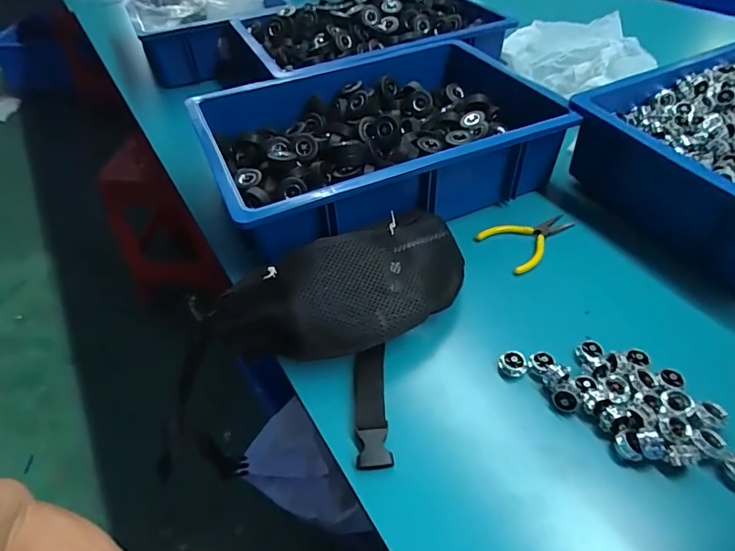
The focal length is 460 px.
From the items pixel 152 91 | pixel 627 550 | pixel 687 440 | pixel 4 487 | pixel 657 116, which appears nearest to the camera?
pixel 4 487

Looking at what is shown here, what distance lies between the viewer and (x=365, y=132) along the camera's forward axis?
627 millimetres

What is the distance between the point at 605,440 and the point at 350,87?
56.3cm

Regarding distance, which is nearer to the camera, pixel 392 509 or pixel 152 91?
pixel 392 509

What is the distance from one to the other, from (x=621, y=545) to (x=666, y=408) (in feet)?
0.40

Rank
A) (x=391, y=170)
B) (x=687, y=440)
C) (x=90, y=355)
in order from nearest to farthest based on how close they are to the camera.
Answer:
(x=687, y=440) < (x=391, y=170) < (x=90, y=355)

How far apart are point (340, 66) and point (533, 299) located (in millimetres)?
456

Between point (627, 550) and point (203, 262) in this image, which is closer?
point (627, 550)

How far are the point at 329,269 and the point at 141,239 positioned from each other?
45.04 inches

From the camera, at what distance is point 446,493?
377 millimetres

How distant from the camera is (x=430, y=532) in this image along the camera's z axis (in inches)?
14.03

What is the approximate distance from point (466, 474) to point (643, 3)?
1.68 metres

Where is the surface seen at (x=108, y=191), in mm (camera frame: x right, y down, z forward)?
(-710, -230, 1263)

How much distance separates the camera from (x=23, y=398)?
1351 mm

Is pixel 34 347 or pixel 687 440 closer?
pixel 687 440

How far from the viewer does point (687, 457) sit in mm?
362

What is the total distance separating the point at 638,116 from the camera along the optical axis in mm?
606

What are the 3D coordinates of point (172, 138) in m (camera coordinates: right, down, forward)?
(-0.464, -0.327, 1.090)

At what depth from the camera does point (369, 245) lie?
18.05 inches

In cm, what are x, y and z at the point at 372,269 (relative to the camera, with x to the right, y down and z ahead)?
(0.5, -0.6, 44.5)

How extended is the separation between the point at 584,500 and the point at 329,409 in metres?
0.22

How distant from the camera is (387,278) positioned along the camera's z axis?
450 millimetres

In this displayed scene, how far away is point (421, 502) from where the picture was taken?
14.69 inches
